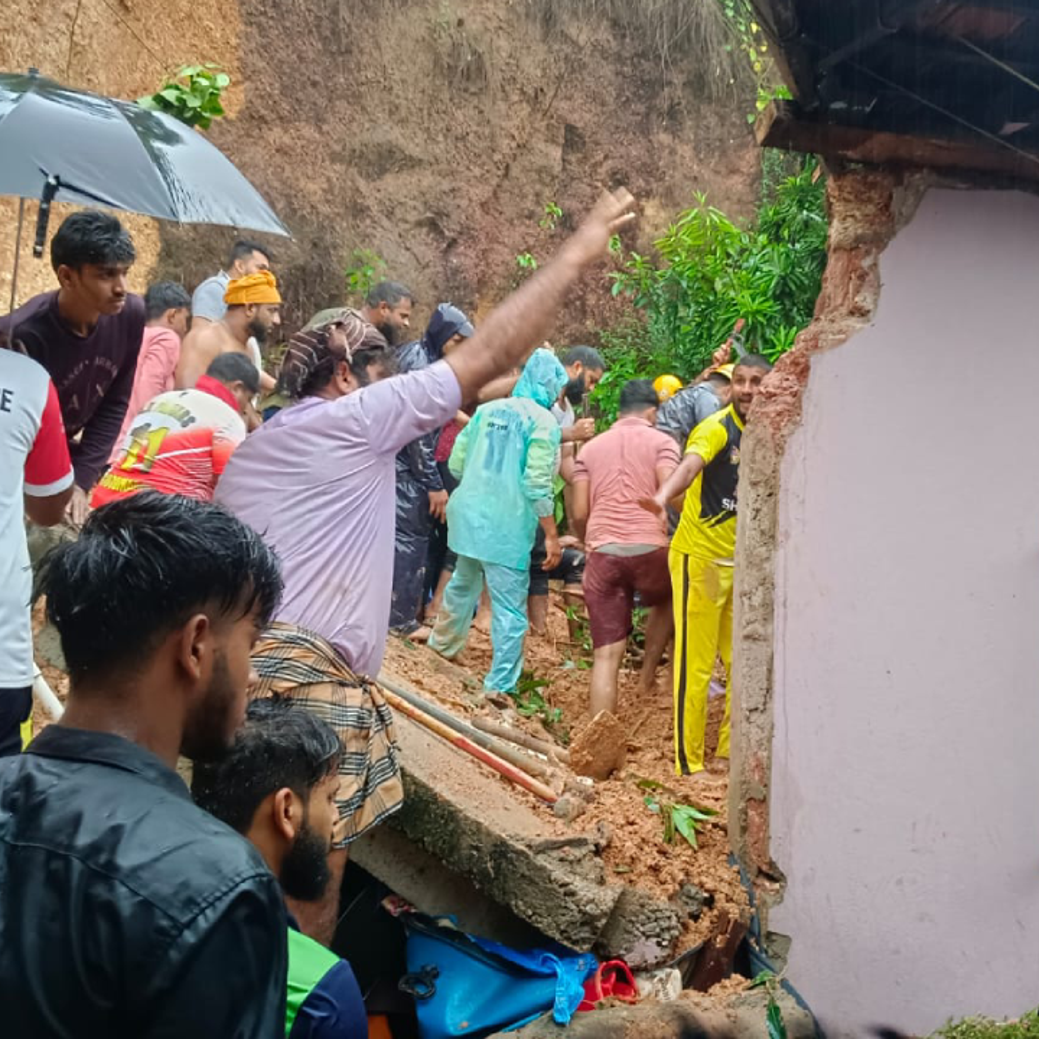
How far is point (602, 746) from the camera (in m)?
6.625
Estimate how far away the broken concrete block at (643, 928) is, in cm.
490.2
